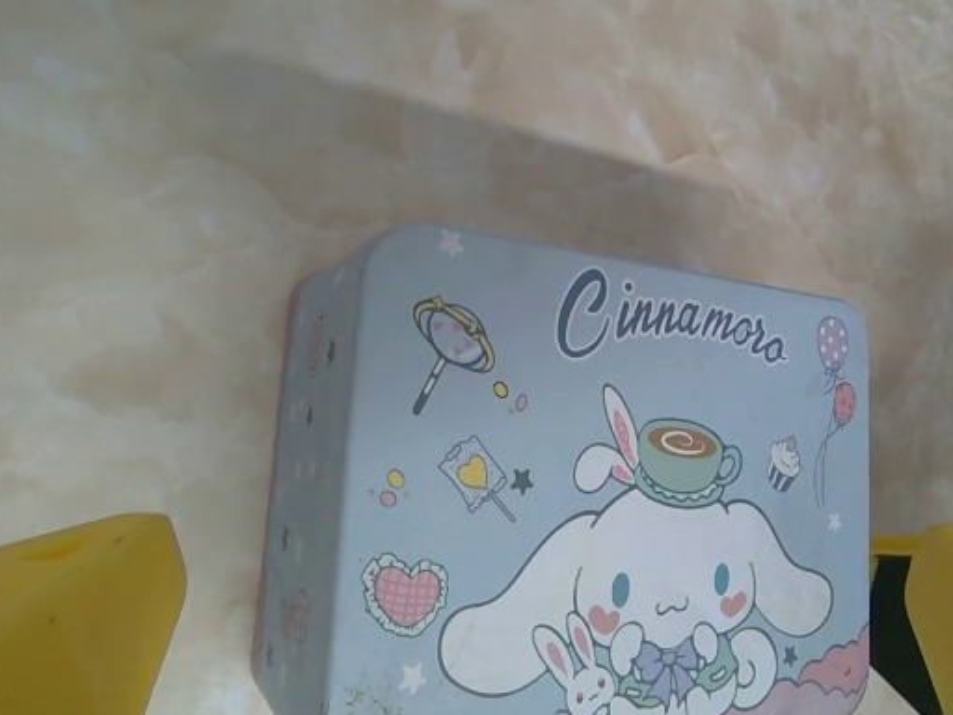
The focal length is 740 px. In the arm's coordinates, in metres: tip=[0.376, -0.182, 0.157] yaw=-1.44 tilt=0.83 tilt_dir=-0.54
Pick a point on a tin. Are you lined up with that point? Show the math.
Tin: at (572, 470)
Spot straight below the gripper: (360, 499)
Gap right in the image ≈ 0.052 m
Gap up in the image ≈ 0.004 m
Image right, in the arm's axes = (cos(yaw), sin(yaw)) = (cos(-1.44), sin(-1.44)) = (0.130, -0.991)
Image up, in the arm's axes = (-sin(yaw), cos(yaw)) = (0.991, 0.130)
Move = gap right × image right + gap up × image up = 0.052 × (0.130, -0.991) + 0.004 × (0.991, 0.130) = (0.011, -0.051) m
New position = tip + move = (0.376, -0.182) + (0.011, -0.051) = (0.387, -0.233) m
Distance to move = √(0.011² + (-0.051)²) = 0.052 m
Lined up (within 0.02 m)? 0.052 ≥ 0.02, so no
